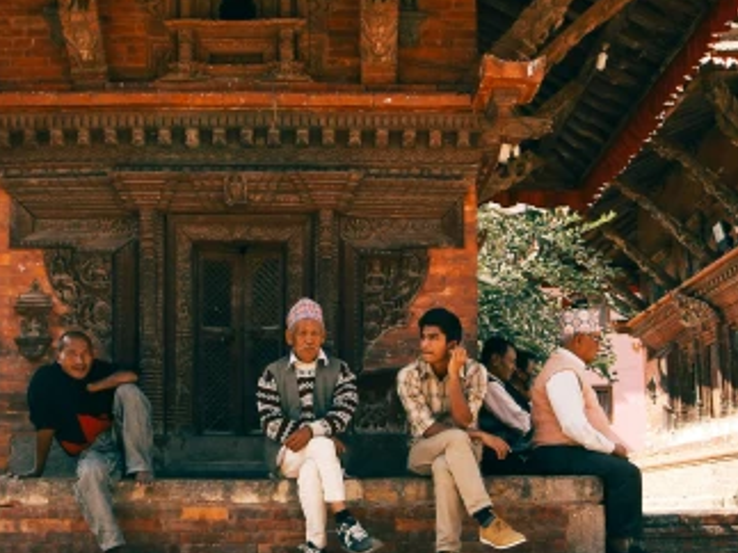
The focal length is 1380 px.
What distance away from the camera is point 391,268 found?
31.9ft

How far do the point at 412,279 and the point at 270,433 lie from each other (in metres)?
2.12

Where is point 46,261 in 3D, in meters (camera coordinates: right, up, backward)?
(-2.24, 0.10, -9.54)

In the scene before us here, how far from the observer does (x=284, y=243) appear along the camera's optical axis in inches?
384

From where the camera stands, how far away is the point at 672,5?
11710mm

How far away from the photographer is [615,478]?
809 centimetres

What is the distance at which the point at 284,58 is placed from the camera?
9.70m

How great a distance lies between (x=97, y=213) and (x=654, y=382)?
20.1 metres

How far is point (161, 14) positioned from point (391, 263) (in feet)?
7.88

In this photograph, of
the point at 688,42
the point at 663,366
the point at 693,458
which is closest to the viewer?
the point at 688,42

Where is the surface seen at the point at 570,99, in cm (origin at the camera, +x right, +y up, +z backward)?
(167, 148, -1160)

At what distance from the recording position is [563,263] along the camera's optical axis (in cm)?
2331

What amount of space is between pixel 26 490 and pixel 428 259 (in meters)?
3.29

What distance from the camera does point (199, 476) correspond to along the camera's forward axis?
31.0ft

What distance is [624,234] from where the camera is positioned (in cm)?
2615

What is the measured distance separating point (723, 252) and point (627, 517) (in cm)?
1410

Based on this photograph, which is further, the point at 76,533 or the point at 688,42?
the point at 688,42

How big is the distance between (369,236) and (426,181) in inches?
21.8

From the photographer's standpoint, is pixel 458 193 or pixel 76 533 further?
pixel 458 193

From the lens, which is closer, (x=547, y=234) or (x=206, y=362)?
(x=206, y=362)

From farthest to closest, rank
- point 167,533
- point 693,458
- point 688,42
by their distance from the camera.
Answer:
point 693,458, point 688,42, point 167,533

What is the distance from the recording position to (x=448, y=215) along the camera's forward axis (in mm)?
9726

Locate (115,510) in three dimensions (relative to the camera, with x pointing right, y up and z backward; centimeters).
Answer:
(-144, -132, -780)
